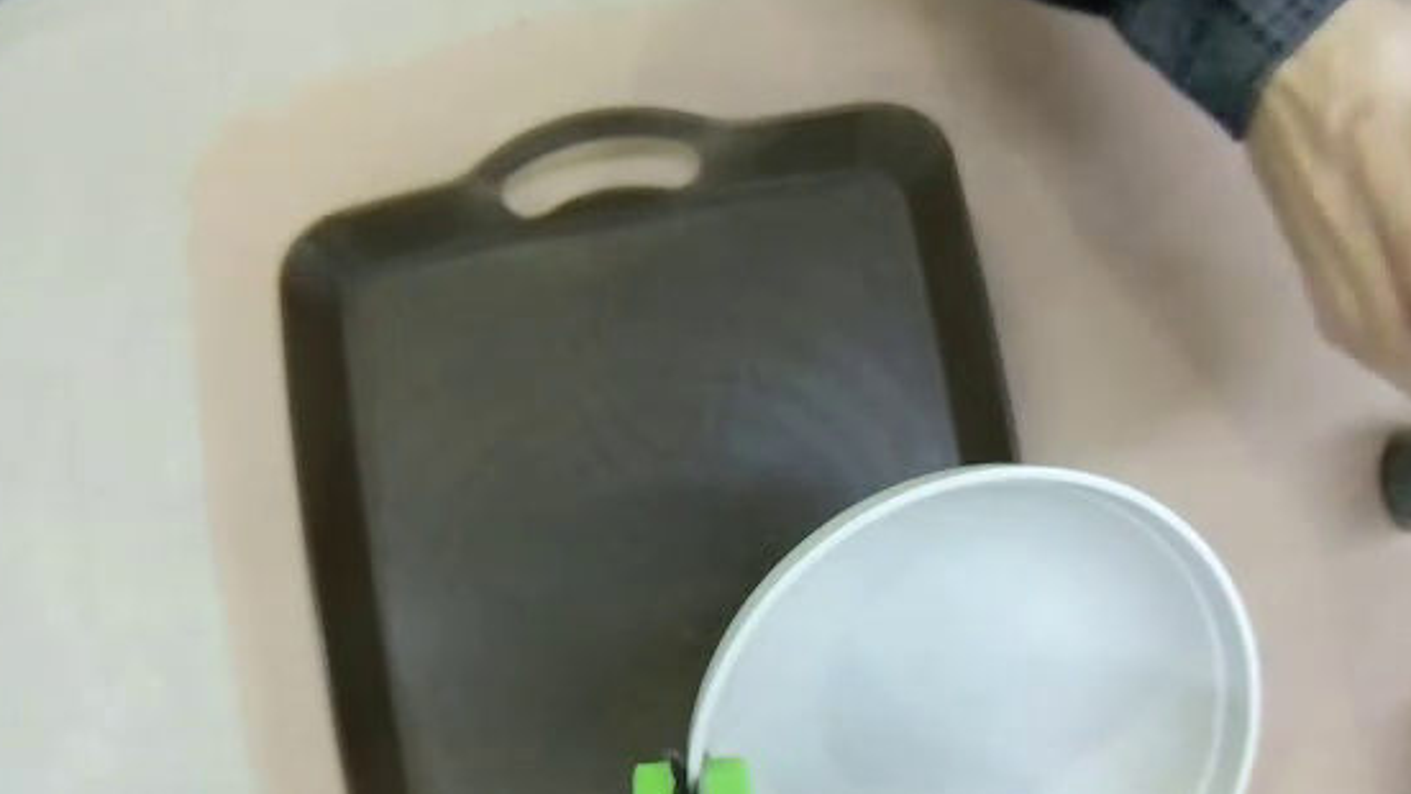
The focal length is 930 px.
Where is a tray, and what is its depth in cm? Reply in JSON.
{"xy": [574, 416], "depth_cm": 37.8}
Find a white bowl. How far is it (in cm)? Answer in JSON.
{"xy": [984, 695], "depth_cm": 15.9}
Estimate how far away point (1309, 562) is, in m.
0.342
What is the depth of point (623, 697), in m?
0.367
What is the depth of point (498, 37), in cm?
40.0
